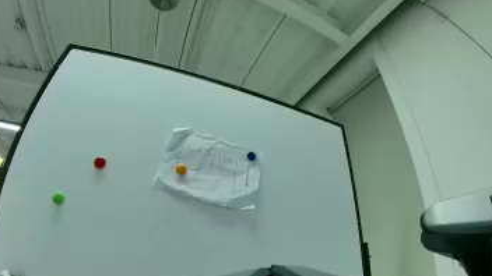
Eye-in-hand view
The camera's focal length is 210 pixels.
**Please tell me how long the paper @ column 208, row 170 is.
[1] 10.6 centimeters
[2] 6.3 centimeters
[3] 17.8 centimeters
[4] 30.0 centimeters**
4

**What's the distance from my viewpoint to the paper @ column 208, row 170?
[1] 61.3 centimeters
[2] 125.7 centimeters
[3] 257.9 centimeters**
1

